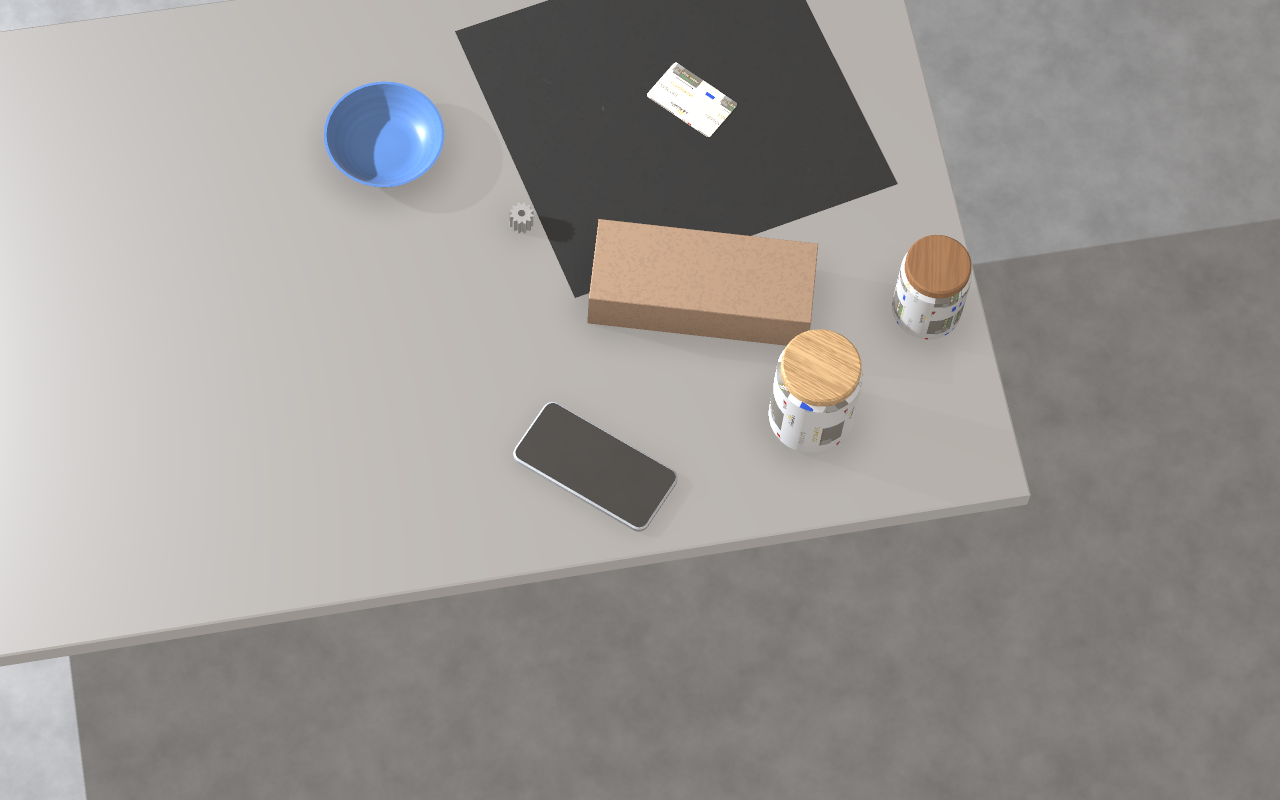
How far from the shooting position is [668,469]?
337.9 centimetres

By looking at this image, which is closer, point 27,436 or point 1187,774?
point 27,436

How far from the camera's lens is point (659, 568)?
399.2 cm

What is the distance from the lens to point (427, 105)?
3.522 m

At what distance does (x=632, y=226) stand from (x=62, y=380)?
2.019ft

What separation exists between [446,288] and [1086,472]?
0.994 m

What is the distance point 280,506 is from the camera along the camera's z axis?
335.3 centimetres

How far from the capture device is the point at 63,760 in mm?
3859

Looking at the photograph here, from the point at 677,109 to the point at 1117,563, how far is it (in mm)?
879

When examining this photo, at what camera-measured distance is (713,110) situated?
3566 mm

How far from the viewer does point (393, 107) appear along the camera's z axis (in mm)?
3539

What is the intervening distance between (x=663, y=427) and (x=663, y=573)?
2.001 feet

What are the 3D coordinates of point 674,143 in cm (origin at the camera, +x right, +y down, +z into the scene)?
(3.7, -27.8, 354.8)

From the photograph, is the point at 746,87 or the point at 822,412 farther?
the point at 746,87

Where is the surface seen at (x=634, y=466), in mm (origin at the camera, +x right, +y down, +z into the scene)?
(-6, 69, 3379)

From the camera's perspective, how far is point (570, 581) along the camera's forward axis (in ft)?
13.057

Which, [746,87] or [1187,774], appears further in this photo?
[1187,774]
